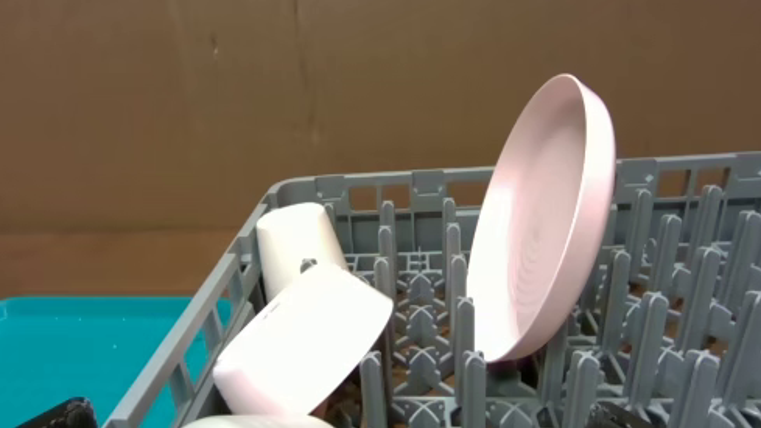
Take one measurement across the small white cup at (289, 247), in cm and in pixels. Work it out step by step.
Real span: about 6.0 cm
Edges: (260, 259), (333, 232)
Span in the image = sqrt((333 - 260)^2 + (259 - 232)^2) = 78 px
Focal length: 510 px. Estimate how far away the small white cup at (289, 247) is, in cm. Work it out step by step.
Distance from the camera = focal length * real span / span in the image = 510 * 6.0 / 78 = 39.2 cm
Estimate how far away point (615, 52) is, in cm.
50.5
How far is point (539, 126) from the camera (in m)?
0.353
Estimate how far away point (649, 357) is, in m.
0.292
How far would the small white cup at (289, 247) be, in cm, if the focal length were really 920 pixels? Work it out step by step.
Distance from the camera = focal length * real span / span in the image = 920 * 6.0 / 78 = 70.8 cm
